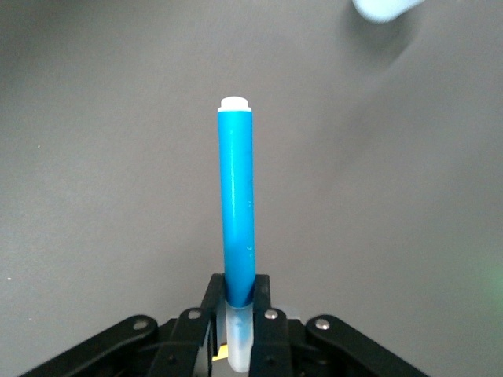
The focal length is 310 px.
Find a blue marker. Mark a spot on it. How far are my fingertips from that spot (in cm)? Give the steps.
Where the fingertips would meet: pixel (233, 300), depth ≈ 16.4 cm
Blue marker: pixel (234, 113), depth ≈ 12.8 cm
Forward = object depth - fingertip depth = 12.8 - 16.4 = -3.6 cm
Right of the fingertips ≈ 0.3 cm
Down from the fingertips ≈ -9.2 cm
Total distance = √(forward² + right² + down²) = √((-3.6)² + 0.3² + (-9.2)²) = 9.9 cm
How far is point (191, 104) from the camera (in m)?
0.361
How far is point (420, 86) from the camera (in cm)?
40.0
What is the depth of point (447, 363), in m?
0.493
